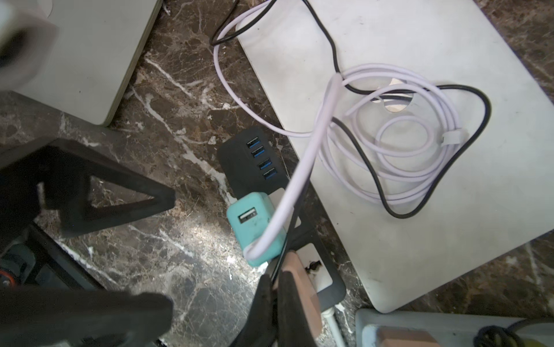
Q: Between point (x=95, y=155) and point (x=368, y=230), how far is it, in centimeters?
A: Around 22.4 cm
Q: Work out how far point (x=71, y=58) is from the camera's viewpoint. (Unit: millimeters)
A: Around 236 mm
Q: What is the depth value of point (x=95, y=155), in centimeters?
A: Around 14.0 cm
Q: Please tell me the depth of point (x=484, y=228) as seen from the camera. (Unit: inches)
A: Around 6.4 in
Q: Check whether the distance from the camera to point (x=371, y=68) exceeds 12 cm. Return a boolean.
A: True
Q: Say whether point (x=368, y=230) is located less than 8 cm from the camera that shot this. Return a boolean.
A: False
